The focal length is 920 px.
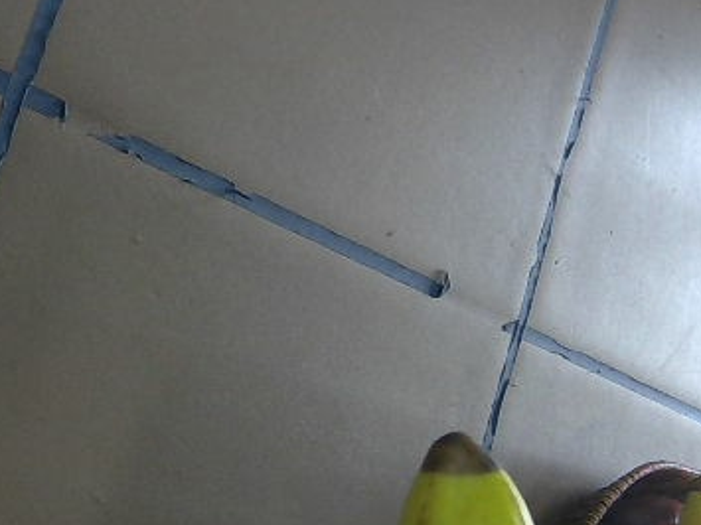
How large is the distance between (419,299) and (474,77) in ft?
0.48

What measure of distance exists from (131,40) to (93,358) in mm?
151

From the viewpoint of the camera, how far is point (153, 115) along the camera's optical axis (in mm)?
435

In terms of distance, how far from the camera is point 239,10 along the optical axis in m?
0.47

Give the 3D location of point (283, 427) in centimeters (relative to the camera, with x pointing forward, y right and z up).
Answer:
(51.2, -3.8, -9.2)

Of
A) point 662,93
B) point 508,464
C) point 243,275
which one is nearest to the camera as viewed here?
point 243,275

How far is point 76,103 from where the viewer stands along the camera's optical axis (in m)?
0.41

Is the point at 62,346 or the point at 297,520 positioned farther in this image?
the point at 297,520

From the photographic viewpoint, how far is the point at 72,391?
419 millimetres

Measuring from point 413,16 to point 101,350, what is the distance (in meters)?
0.27

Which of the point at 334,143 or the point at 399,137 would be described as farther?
the point at 399,137

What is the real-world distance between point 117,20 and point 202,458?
22.4cm

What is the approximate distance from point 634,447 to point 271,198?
0.44 metres

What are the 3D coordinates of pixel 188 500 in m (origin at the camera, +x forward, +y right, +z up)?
(0.471, -0.084, -0.123)

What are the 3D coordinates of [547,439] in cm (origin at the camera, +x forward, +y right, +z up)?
(69.1, 14.4, -13.0)

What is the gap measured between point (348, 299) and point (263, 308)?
6.3 centimetres

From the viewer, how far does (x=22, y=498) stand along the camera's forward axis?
1.334 ft

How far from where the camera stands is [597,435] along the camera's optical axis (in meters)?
0.74

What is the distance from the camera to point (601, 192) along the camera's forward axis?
2.330 feet

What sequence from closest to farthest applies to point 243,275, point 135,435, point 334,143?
point 135,435, point 243,275, point 334,143

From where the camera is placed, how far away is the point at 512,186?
2.083 feet

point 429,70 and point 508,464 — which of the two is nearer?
point 429,70

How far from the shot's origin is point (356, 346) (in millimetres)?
546
